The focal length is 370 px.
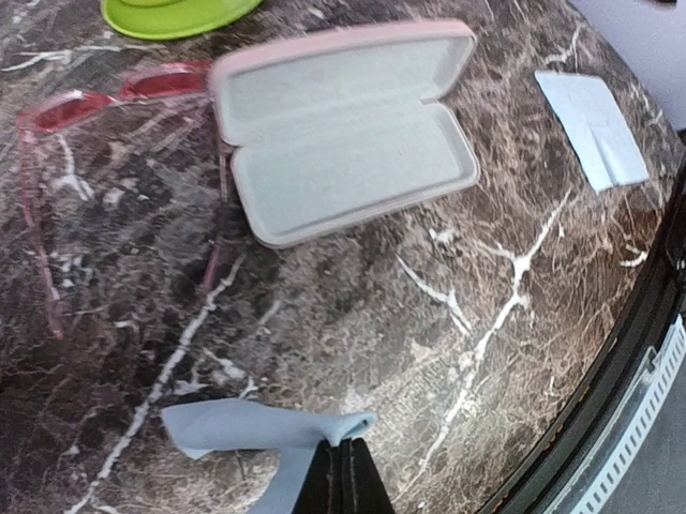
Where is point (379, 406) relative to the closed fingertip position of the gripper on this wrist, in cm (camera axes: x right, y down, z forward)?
(2.6, 3.7, 12.1)

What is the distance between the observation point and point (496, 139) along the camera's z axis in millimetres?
271

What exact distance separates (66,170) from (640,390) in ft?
1.69

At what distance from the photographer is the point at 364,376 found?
0.707 ft

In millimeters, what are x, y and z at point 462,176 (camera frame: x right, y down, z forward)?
(93, -60, 252)

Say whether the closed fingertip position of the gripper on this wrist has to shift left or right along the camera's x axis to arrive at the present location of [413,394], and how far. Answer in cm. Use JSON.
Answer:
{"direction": "right", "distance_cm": 4.8}

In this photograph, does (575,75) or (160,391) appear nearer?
(160,391)

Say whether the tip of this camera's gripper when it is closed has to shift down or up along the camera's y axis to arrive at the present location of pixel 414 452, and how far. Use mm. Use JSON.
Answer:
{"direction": "down", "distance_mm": 71}

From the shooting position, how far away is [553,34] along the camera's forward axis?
32.9cm

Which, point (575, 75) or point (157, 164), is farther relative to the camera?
point (575, 75)

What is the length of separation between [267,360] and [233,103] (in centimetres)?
14.7

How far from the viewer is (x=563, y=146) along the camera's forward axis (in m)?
0.29

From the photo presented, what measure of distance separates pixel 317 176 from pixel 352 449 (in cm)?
18.2

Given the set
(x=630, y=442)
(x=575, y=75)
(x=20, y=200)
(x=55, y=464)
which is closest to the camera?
(x=55, y=464)

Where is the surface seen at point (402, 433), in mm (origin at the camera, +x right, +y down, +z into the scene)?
(43, 110, 212)

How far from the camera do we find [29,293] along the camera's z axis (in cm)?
18.7

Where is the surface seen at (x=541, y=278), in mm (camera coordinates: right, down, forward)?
(160, 16, 252)

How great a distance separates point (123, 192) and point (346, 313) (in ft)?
0.54

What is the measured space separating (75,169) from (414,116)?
248 millimetres

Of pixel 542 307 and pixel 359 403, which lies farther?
pixel 542 307

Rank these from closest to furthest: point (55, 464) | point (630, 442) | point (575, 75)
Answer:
point (55, 464) → point (630, 442) → point (575, 75)

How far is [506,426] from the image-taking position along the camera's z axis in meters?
0.22

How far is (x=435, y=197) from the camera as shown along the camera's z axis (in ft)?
0.81

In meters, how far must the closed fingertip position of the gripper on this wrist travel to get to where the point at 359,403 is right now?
0.12

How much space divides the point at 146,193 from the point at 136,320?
82mm

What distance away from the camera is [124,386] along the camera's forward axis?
0.19m

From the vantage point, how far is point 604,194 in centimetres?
28.6
